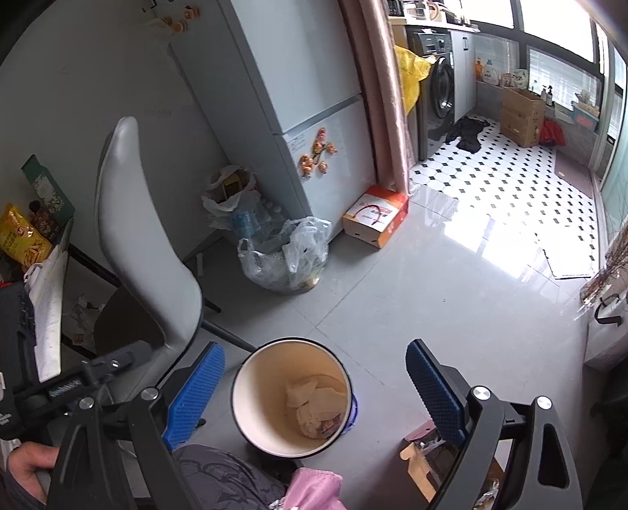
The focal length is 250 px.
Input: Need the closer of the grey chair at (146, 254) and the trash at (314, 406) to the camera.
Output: grey chair
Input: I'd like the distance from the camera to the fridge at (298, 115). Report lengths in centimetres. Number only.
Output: 72.3
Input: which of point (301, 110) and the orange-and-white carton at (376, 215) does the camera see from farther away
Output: orange-and-white carton at (376, 215)
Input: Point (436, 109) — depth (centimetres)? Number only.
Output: 119.8
